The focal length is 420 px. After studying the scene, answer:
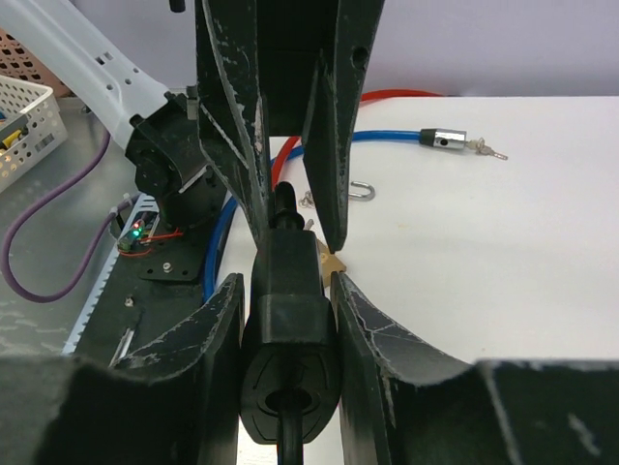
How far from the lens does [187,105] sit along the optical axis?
40.3cm

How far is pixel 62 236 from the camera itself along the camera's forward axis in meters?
0.507

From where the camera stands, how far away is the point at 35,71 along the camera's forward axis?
2.211 ft

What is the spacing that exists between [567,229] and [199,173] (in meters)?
0.412

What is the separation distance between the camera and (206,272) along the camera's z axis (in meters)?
0.446

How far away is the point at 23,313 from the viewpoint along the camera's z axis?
42.9 centimetres

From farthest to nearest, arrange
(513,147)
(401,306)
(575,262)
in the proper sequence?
(513,147) > (575,262) > (401,306)

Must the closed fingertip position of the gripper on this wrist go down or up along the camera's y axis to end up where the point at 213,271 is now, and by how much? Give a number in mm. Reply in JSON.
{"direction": "down", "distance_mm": 25}

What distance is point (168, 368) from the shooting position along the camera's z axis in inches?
2.66

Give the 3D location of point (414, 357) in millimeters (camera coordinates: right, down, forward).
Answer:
(19, 23, 76)

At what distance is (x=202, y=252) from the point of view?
46.5 cm

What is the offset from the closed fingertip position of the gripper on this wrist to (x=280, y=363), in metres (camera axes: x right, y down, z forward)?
(-0.001, 0.015, -0.046)

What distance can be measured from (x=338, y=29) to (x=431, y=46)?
0.556m

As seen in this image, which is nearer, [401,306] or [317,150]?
[317,150]

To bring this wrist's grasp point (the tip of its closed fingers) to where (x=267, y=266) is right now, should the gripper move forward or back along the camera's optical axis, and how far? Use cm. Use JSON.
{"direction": "back", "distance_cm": 2.2}

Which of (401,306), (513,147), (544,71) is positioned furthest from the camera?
(544,71)

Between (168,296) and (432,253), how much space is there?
0.289m

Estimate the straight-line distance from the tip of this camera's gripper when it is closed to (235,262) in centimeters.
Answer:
32.8

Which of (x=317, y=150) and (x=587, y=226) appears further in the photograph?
(x=587, y=226)

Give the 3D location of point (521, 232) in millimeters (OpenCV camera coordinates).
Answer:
(240, 0, 479)

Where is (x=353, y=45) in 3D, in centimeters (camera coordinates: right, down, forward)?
(1.8, -7.7, 17.2)

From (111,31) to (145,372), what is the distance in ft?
2.487

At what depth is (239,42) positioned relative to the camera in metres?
0.158

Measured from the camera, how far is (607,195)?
0.511 metres

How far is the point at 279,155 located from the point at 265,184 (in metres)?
0.415

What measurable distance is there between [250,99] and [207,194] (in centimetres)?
33.6

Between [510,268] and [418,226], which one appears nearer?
[510,268]
